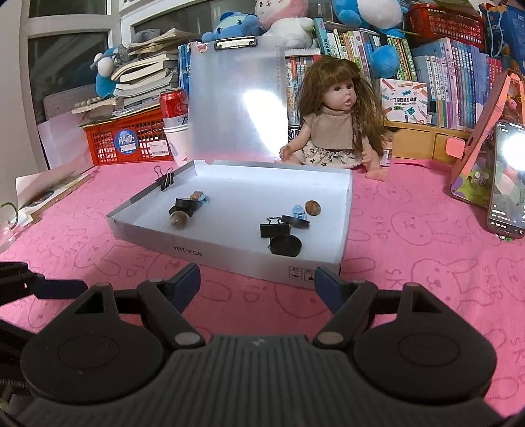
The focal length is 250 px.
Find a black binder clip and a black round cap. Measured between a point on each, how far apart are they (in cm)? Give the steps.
Black binder clip: pixel (274, 229), depth ~ 27.9 cm
Black round cap: pixel (284, 245), depth ~ 26.0 cm
Offset across the image ~ 1.9 cm
Depth offset = 27.9 - 26.0 = 1.9 cm
Straight-line distance = sqrt(offset across the image**2 + depth offset**2) = sqrt(1.9**2 + 1.9**2) = 2.7 cm
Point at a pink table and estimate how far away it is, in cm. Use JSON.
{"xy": [405, 249], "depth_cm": 24.6}
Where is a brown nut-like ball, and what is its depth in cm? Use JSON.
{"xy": [312, 207], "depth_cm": 31.2}
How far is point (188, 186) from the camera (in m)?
0.431
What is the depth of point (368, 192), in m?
0.375
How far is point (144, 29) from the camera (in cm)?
68.2
